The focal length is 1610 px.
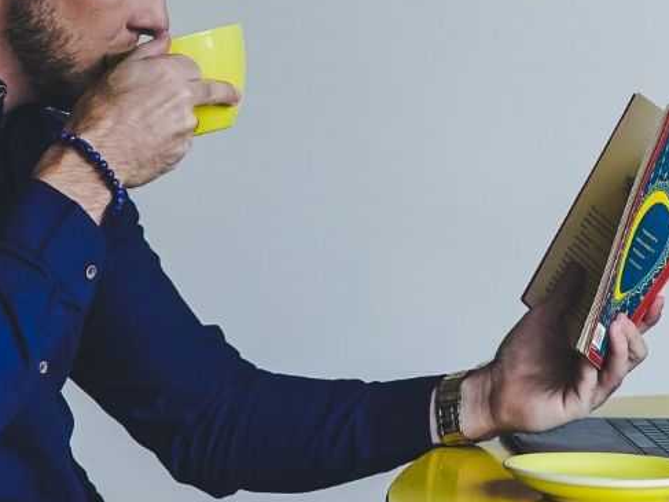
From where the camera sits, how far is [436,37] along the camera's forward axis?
99.0 inches

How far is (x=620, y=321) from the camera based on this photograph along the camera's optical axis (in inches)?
54.9

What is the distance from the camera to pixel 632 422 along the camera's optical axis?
162 cm

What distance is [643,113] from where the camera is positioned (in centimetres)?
142

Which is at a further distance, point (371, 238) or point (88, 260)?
point (371, 238)

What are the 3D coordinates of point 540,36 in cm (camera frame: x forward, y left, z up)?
(250, -32, 34)

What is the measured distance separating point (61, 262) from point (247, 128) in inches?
52.7

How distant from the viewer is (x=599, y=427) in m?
1.59

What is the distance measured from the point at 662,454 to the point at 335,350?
1.15m

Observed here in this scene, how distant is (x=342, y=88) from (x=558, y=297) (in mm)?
1064

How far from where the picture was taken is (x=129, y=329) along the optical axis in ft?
5.32

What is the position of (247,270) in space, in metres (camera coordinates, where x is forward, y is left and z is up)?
(2.57, 0.14, -0.03)

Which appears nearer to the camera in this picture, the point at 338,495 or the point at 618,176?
the point at 618,176

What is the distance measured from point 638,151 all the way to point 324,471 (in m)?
0.44

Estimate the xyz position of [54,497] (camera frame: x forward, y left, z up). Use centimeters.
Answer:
(144, 25, -22)

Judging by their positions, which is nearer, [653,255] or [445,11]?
[653,255]

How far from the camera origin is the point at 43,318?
1215 mm

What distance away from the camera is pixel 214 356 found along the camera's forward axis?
1.67 m

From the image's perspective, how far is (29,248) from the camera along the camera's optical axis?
48.1 inches

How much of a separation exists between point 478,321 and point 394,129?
329 mm

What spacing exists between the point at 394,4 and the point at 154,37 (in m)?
1.06
